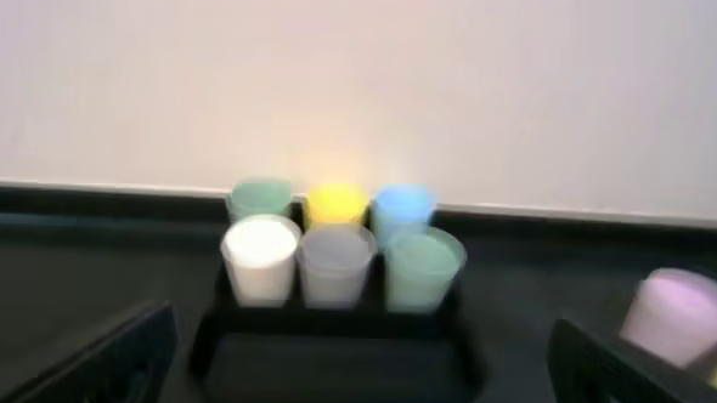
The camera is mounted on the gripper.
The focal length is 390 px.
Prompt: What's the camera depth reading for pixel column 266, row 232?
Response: 428mm

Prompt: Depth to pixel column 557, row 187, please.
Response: 586mm

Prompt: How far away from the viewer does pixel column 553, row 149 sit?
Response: 548mm

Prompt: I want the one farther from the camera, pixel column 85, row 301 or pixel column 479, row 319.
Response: pixel column 479, row 319

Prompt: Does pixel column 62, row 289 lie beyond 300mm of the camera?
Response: yes

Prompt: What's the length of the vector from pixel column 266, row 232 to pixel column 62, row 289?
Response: 243mm

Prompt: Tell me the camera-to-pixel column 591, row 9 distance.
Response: 450mm

